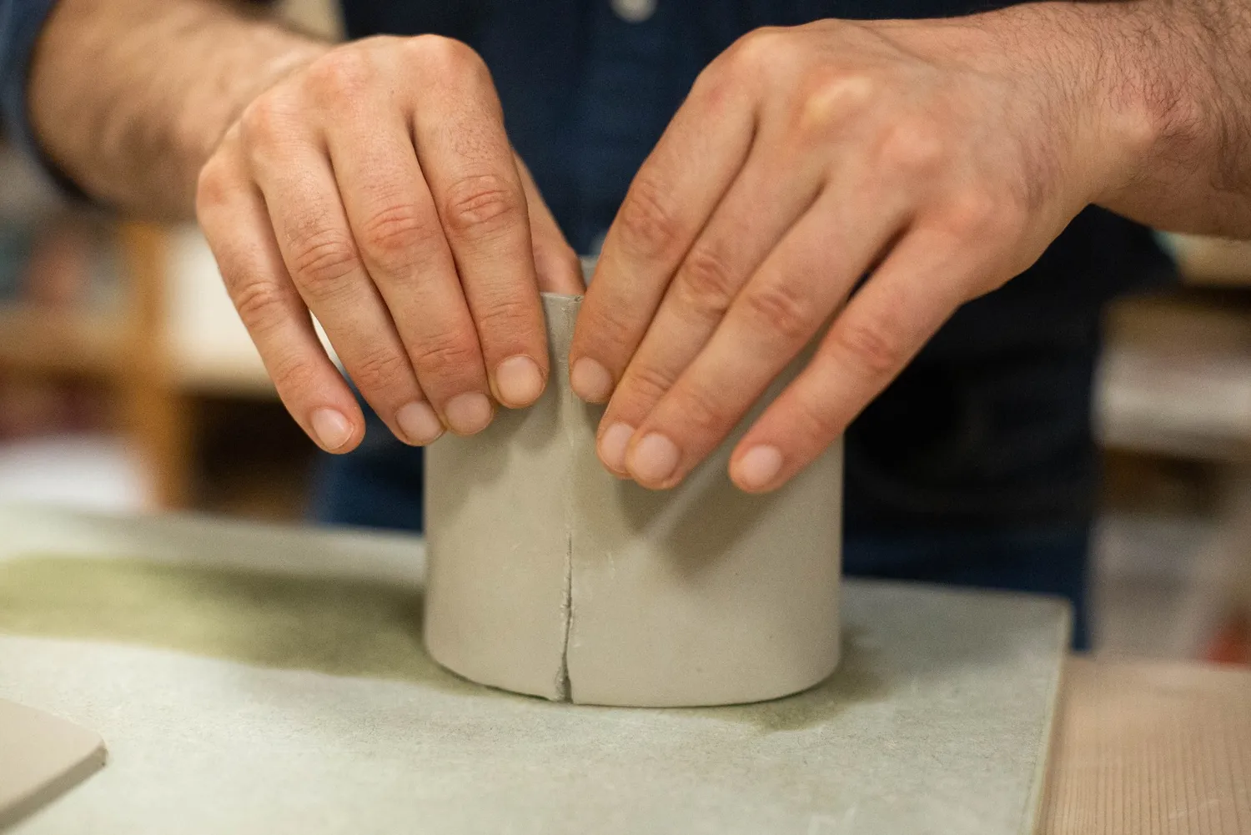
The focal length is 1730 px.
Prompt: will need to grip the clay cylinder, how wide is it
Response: 10.2 cm

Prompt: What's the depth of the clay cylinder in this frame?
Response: 41.3 cm

